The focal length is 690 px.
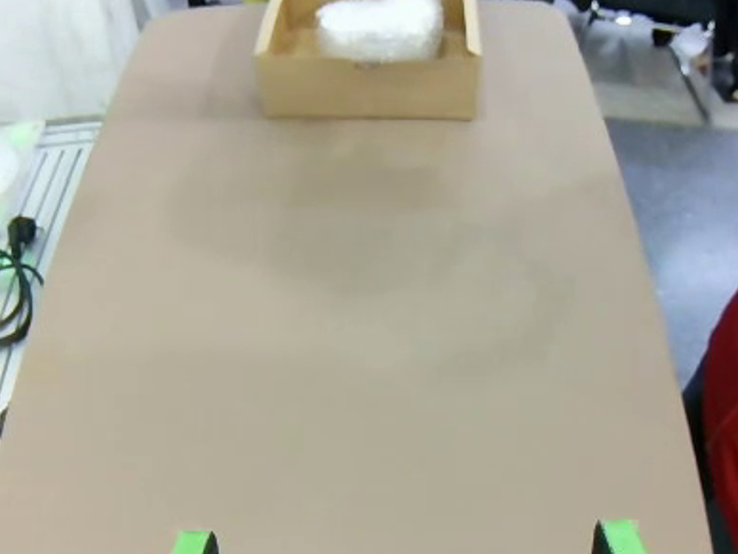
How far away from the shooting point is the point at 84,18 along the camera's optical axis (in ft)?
5.93

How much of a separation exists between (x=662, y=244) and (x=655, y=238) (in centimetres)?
2.8

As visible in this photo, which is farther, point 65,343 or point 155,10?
point 155,10

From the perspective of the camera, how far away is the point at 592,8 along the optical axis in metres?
2.26

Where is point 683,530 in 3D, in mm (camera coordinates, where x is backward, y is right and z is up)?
(-480, 248, -195)

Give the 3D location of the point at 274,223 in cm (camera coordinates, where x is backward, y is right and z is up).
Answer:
(-68.6, -9.3, 5.4)

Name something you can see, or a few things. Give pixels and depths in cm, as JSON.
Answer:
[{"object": "box", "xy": [368, 77], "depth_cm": 73.3}]

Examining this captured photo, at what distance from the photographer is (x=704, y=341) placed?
5.386 feet

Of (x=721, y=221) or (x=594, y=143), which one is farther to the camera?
(x=721, y=221)

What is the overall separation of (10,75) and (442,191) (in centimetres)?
181.0

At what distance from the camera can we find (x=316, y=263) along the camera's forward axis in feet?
2.14

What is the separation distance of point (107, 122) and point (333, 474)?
20.98 inches

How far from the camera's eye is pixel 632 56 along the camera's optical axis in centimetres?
241.4

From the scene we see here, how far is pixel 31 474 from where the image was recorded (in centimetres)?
52.6

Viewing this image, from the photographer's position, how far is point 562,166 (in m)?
0.73

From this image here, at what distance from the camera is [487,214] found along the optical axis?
68.6 centimetres

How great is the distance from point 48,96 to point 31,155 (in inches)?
48.63

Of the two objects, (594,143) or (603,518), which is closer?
(603,518)
